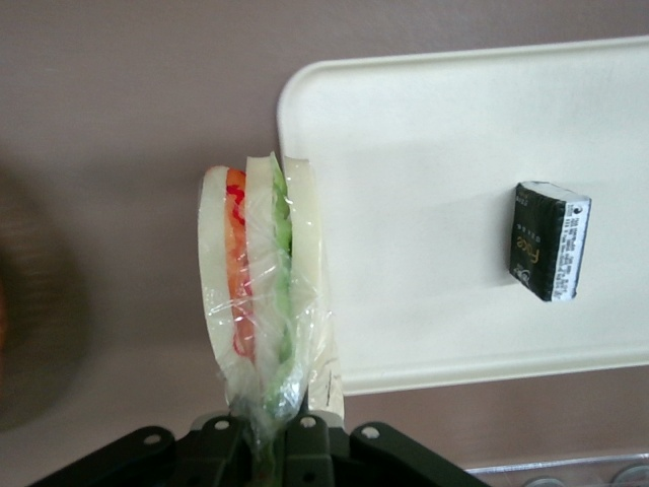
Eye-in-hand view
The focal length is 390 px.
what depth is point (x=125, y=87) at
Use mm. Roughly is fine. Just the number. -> 265
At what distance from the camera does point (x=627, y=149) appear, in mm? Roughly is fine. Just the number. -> 297
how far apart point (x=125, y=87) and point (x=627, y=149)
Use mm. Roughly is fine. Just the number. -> 368
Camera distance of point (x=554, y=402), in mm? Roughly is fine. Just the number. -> 380
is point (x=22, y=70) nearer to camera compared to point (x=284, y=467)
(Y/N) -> N.
